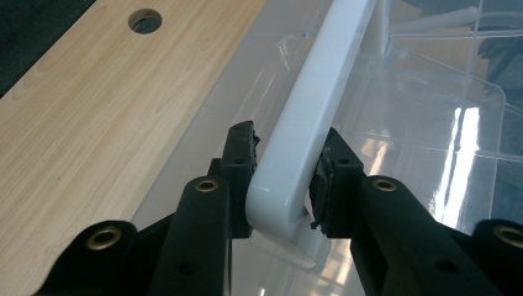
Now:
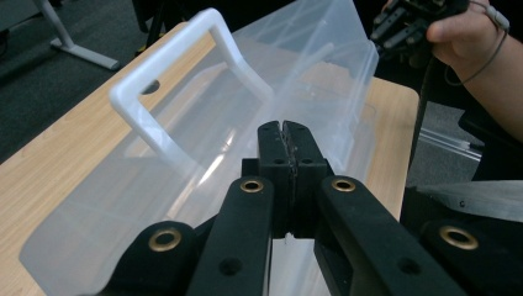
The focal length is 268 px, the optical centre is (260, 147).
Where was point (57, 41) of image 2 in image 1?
out of view
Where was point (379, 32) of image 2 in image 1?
out of view
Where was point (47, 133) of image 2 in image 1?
[17, 91]
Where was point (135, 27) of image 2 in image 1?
out of view
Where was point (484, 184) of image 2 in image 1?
out of view
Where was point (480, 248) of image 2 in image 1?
on the gripper
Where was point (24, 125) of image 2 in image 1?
out of view
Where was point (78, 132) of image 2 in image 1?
[61, 90]
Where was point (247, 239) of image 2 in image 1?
on the gripper
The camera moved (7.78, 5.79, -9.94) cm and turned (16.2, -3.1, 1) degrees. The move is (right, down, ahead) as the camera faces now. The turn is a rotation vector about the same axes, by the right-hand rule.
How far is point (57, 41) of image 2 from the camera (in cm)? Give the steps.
In image 1: out of view, so can't triangulate
Depth ≈ 162.2 cm
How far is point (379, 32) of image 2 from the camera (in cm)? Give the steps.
In image 1: out of view, so can't triangulate
Depth ≈ 31.1 cm
